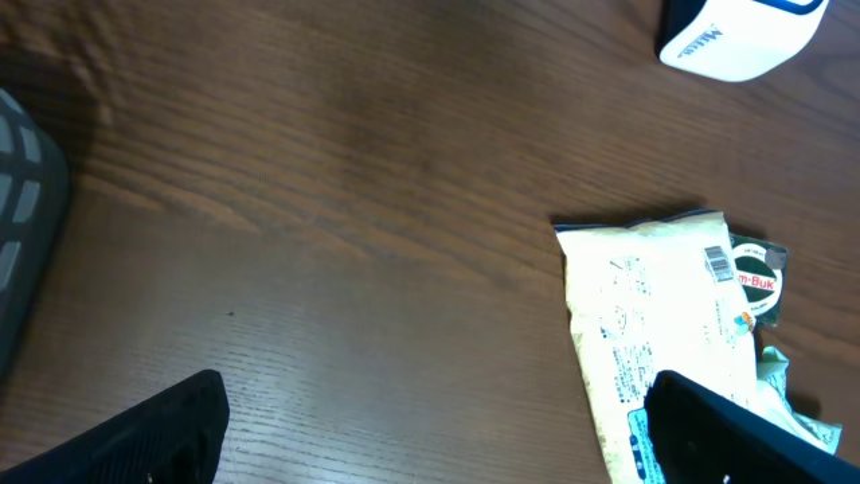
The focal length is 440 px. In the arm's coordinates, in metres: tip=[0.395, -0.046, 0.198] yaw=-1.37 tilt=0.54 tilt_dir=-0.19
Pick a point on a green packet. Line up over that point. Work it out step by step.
Green packet: pixel (759, 256)
Spot straight below the gripper: (363, 303)
Offset right in the image ~ 0.299 m
Offset up in the image ~ 0.034 m
Image right, in the arm's axes = (cos(yaw), sin(yaw)) = (cos(-1.37), sin(-1.37)) = (0.199, -0.980)
Image up, in the arm's axes = (-sin(yaw), cos(yaw)) = (0.980, 0.199)
Move = offset right * image right + offset up * image up = 0.299 * (0.199, -0.980) + 0.034 * (0.980, 0.199) = (0.093, -0.286) m
Goal = tip + move = (0.395, -0.046) + (0.093, -0.286) = (0.488, -0.332) m
Distance to move = sqrt(0.093**2 + (-0.286)**2) = 0.301 m
Lined up before moving (within 0.02 m)? 0.301 >= 0.02, so no
